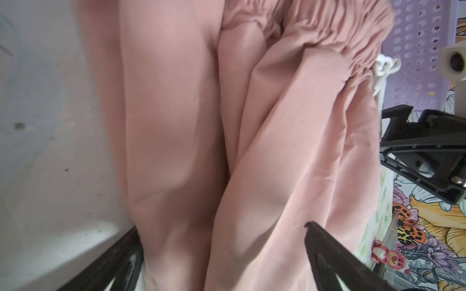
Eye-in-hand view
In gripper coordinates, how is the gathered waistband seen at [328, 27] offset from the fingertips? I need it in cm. Right 5.2 cm, up 9.8 cm, forward 3.4 cm
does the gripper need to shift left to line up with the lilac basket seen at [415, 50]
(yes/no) No
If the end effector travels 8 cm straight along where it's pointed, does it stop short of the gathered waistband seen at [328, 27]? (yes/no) No
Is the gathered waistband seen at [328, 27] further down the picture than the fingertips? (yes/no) No
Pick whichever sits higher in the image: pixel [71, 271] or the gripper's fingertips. The gripper's fingertips
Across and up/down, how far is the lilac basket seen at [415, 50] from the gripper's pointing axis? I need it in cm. Right 34.9 cm, up 9.1 cm
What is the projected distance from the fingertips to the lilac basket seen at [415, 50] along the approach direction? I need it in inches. About 10.6 in
